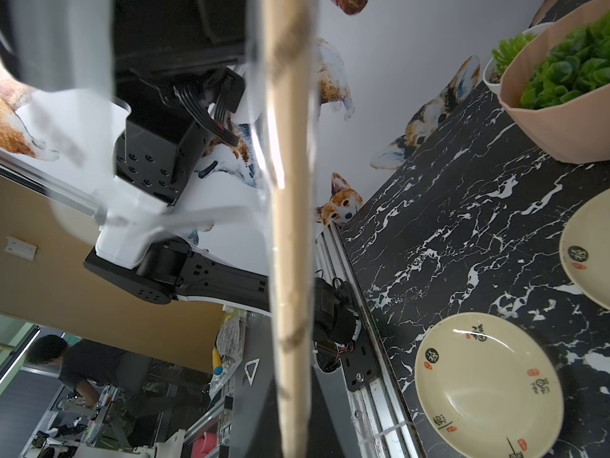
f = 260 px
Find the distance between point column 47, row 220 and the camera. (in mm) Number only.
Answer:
736
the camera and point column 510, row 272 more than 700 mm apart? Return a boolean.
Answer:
false
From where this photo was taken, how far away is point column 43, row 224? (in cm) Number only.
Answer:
74.2
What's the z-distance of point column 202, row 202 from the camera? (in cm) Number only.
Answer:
65.7
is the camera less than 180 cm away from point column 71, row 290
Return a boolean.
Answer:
true
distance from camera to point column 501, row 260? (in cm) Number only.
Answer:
35.7
